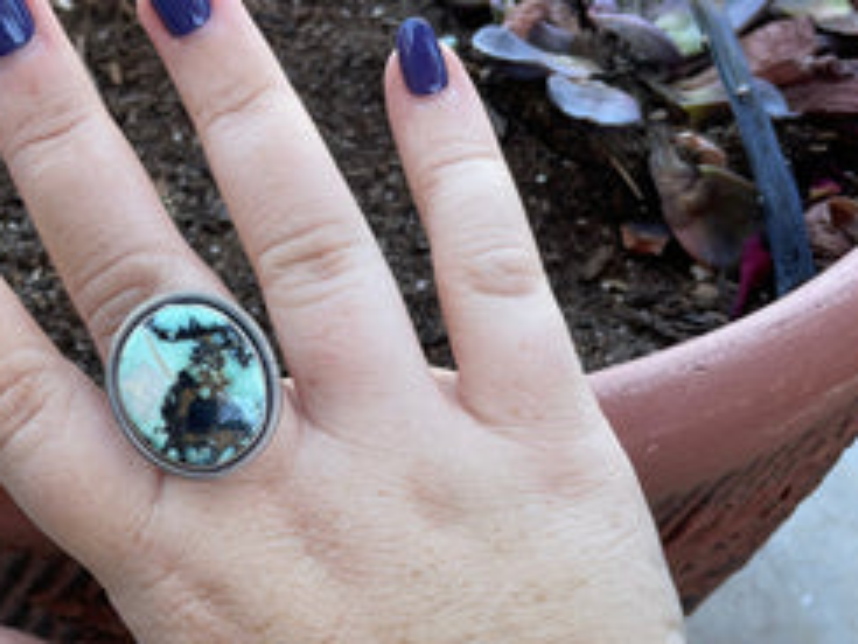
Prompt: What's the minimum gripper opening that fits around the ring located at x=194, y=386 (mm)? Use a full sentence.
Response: Width-wise, the ring located at x=194, y=386 comes in at 26 mm.

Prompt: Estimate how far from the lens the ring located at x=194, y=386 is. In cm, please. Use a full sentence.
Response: The z-distance from the camera to the ring located at x=194, y=386 is 39.3 cm.

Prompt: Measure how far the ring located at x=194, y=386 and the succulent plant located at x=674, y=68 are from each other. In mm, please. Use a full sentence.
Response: The actual distance between the ring located at x=194, y=386 and the succulent plant located at x=674, y=68 is close to 192 mm.

